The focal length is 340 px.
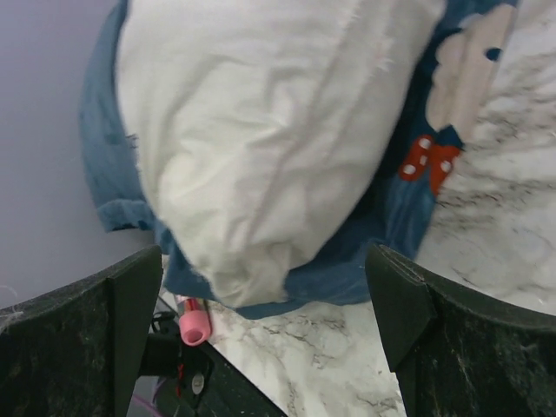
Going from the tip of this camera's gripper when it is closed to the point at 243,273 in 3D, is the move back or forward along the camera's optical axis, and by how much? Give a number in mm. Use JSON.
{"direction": "forward", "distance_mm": 26}

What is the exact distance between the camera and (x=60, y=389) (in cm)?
7.7

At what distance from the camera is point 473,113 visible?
0.30 m

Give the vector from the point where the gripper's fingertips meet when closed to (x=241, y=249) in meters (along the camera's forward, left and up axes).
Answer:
(0.020, 0.012, -0.001)

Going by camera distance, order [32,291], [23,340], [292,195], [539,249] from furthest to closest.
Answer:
[32,291] > [539,249] > [292,195] > [23,340]

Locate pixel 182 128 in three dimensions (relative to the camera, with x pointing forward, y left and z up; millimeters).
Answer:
(207, 59, 50)

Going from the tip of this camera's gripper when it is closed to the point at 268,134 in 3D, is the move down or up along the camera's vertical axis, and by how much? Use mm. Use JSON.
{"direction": "up", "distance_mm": 59}

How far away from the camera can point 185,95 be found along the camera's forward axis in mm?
202

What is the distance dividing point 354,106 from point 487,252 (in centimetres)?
15.8

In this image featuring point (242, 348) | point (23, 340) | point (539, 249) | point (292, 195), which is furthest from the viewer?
point (242, 348)

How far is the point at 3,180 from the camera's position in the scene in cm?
61.0

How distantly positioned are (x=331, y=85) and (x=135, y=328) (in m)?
0.17

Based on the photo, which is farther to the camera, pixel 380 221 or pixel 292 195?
pixel 380 221

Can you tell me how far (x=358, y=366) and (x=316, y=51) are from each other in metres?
0.27

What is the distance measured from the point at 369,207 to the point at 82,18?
66.3cm

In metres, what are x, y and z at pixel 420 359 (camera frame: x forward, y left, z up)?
(0.095, -0.039, -0.042)

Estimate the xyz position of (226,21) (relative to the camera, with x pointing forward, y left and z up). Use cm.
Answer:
(19.3, 3.0, 10.7)

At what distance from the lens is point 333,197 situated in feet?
0.75

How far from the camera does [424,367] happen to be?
0.09 m

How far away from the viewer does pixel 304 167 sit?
201 millimetres

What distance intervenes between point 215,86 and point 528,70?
0.870ft

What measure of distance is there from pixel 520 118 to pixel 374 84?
0.14 meters

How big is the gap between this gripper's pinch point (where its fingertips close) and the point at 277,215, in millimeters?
40

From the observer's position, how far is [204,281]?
0.29 meters

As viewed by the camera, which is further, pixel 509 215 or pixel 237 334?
pixel 237 334

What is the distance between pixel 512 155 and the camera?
273 mm

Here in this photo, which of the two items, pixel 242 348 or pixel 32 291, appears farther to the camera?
pixel 32 291
